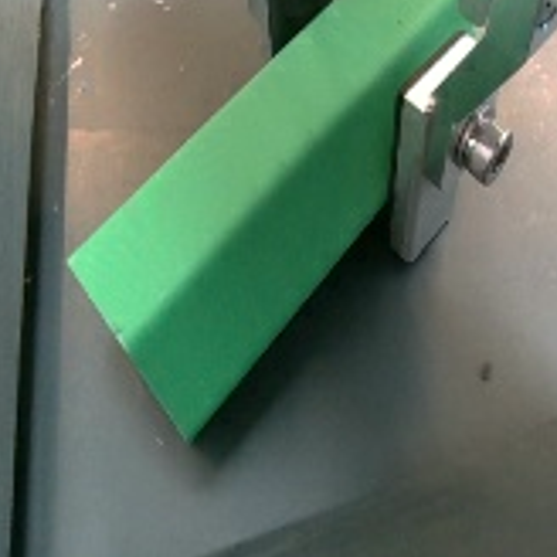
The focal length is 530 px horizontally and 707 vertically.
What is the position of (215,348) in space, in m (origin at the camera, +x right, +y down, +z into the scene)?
(-0.014, 0.012, 0.122)

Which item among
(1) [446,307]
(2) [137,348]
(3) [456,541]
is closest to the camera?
(3) [456,541]

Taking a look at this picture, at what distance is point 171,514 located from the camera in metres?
0.121

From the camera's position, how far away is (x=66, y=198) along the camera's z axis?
0.533 feet

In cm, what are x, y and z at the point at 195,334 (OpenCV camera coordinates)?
(-1.8, 0.9, 11.7)

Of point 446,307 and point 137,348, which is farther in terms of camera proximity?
point 446,307

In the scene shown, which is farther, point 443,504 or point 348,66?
point 348,66

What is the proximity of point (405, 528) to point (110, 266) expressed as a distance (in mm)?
71

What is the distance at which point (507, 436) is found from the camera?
115 millimetres

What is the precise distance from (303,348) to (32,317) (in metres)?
0.073

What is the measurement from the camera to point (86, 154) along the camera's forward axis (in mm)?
169

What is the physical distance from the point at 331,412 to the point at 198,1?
4.97 inches

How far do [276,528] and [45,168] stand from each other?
0.110 m

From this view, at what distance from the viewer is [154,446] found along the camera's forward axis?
0.127 metres

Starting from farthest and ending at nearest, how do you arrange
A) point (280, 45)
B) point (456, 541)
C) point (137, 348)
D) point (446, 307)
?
point (280, 45) > point (446, 307) > point (137, 348) > point (456, 541)

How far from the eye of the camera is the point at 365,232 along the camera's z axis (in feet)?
0.468

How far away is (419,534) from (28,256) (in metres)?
0.120

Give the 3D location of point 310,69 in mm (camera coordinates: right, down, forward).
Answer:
(8, -38, 129)

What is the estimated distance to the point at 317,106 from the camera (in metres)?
0.124

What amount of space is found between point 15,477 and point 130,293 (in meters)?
0.048

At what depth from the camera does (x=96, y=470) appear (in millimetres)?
127

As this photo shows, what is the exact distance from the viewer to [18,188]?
0.151 meters

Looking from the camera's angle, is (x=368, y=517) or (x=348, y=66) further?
(x=348, y=66)
